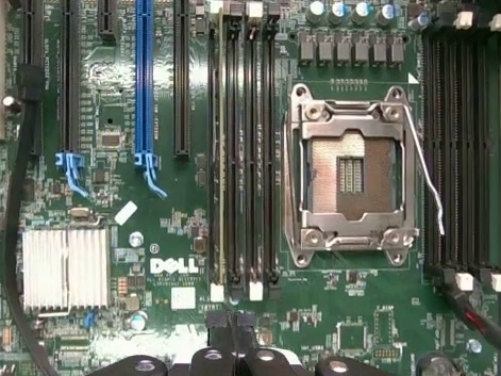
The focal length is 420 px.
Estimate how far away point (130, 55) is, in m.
0.233
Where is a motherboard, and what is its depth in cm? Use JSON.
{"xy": [252, 146], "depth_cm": 23.4}
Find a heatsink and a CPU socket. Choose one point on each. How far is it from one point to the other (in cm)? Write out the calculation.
Heatsink: at (66, 276), depth ≈ 22.5 cm
CPU socket: at (347, 149), depth ≈ 23.6 cm
Difference in the image plane ≈ 17.0 cm
Depth difference = 23.6 − 22.5 = 1.1 cm
Distance = √(difference in the image plane² + depth difference²) = √(17.0² + 1.1²) = 17.0 cm
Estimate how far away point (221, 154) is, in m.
0.233
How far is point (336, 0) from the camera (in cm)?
23.9
